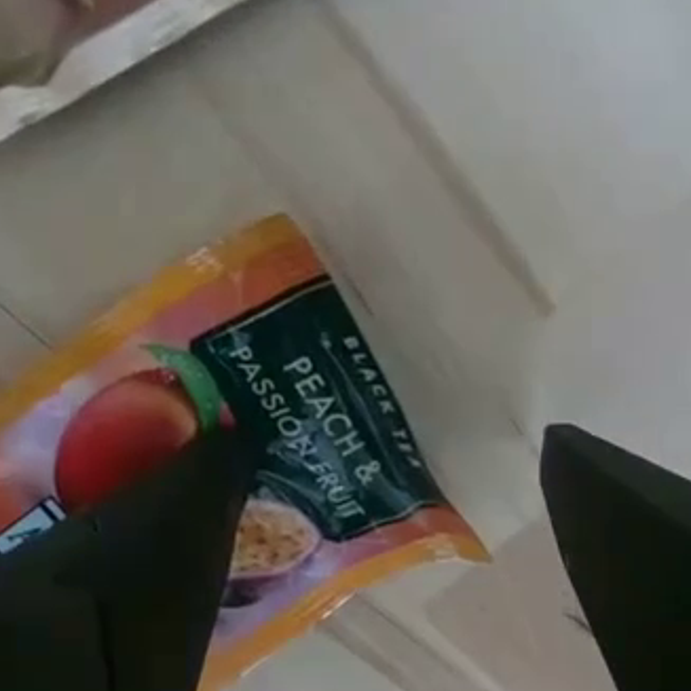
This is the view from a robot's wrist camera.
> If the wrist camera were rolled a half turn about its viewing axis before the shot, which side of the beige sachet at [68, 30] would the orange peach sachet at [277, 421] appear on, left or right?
left
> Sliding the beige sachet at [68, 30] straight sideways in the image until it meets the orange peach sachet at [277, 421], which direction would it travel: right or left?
right
